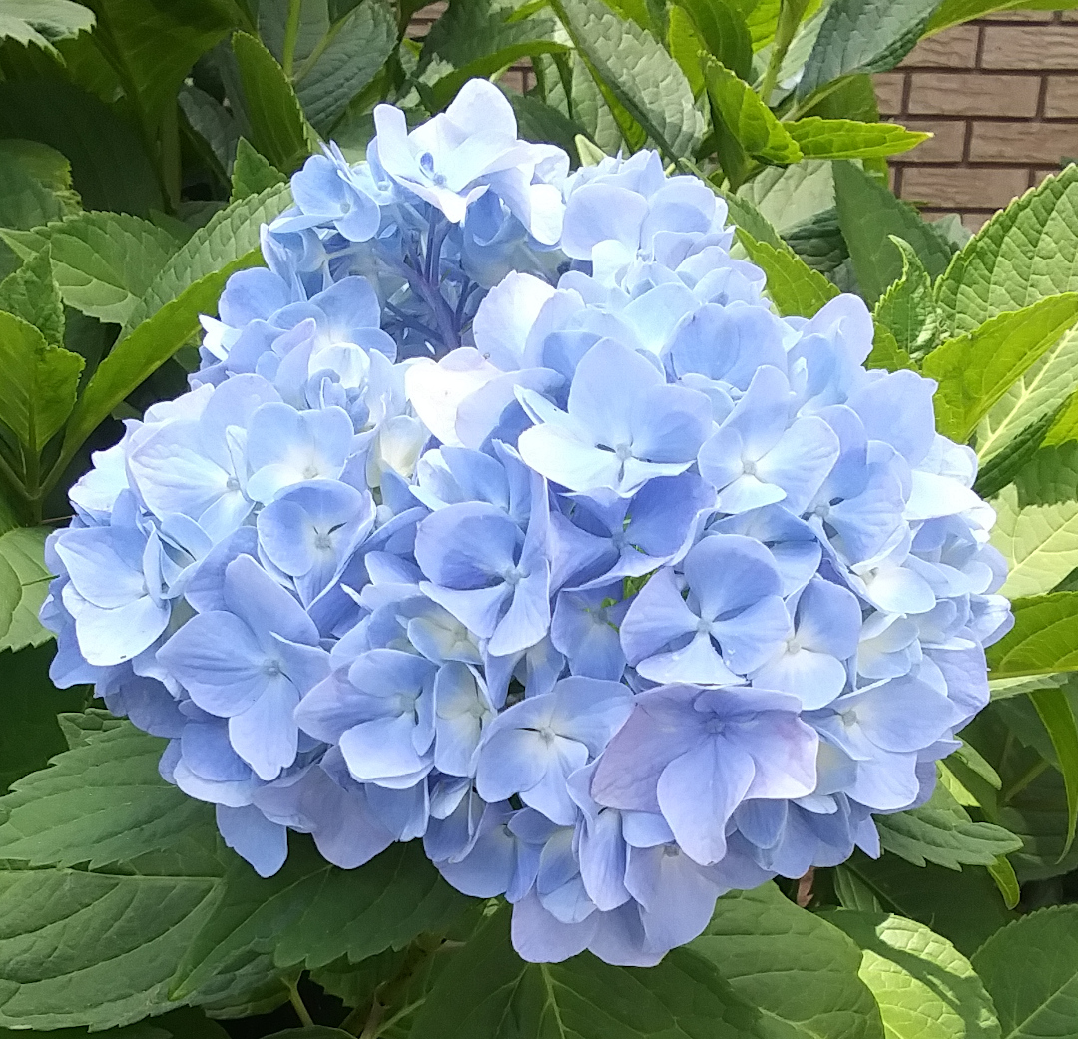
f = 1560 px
What depth does the camera see the hydrangea leaf located at column 319, row 913 at? Use cm. Say it as you would aloud.
Answer:
thirty-five centimetres
I need to know if the point at column 775, row 654 is closer than 60 centimetres to the camera.
Answer:
yes
camera to the point at column 730, row 516 distance pls
Use cm. Say it as you would aloud.
Answer:
thirty-two centimetres
Distance, the hydrangea leaf located at column 319, row 913 to the point at column 730, row 516? Use cm. Say it as you would aloud.
Answer:
thirteen centimetres
The point at column 780, row 616 is how far from the camera? Use cm. Say it as you would aloud.
Answer:
thirty-one centimetres
